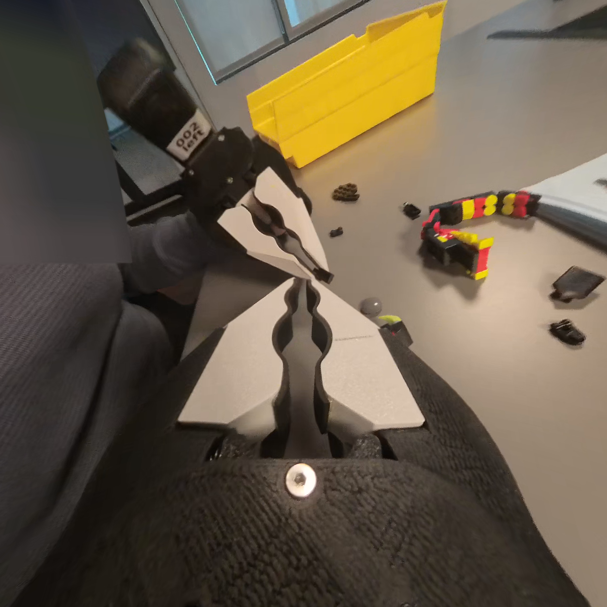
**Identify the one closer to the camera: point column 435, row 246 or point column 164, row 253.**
point column 435, row 246

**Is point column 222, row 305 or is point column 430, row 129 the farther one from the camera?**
point column 430, row 129

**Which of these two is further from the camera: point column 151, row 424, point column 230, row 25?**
point column 230, row 25

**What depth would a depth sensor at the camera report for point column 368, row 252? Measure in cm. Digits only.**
24.1

